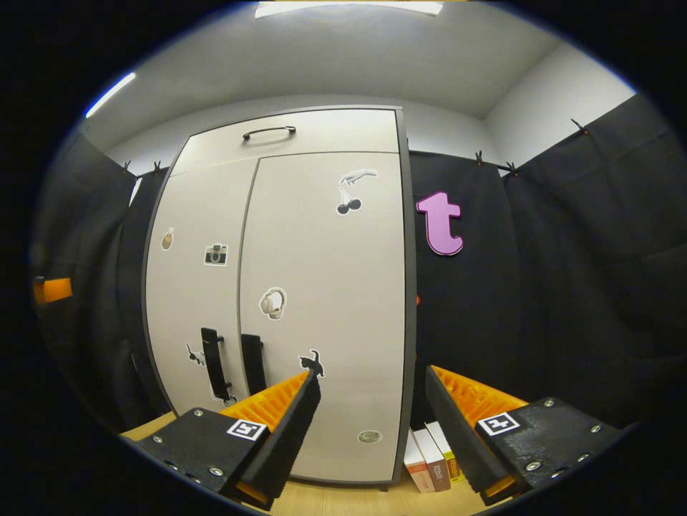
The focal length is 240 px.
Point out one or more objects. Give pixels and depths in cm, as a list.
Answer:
- cabinet (309,287): 31.4 cm

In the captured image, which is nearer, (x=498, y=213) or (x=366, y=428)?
(x=366, y=428)

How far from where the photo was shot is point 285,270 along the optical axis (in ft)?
1.047

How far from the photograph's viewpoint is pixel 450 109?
1.136 m

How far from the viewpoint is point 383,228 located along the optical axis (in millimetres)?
326

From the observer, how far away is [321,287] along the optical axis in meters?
0.313

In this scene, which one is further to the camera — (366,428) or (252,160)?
(252,160)

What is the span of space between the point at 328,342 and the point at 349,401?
116 mm

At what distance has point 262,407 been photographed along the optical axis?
0.093m

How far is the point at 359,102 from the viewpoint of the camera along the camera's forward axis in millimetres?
1256

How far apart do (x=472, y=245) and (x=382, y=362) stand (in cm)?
62.2

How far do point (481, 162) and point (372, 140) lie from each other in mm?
736

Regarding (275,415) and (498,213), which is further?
(498,213)

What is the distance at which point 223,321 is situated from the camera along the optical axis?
0.313m

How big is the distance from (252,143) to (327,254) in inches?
12.20

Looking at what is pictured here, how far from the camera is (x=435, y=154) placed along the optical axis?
0.806 meters

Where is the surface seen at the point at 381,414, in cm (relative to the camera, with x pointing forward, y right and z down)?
(27.6, 5.2, 27.7)

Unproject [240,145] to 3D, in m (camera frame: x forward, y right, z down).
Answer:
(0.387, -0.219, -0.260)
